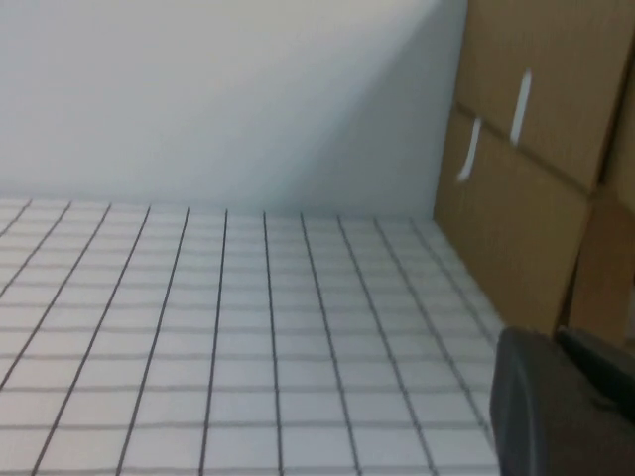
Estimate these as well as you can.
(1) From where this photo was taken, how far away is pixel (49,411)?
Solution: 40.9 centimetres from the camera.
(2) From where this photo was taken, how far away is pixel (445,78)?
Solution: 72.6 centimetres from the camera.
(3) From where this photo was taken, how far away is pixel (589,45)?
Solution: 43.7 centimetres from the camera.
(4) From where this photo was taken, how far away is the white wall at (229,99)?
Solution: 73.0 centimetres from the camera.
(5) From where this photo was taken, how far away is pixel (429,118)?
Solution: 74.6 centimetres from the camera.
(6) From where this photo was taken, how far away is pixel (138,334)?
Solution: 50.0 centimetres from the camera.
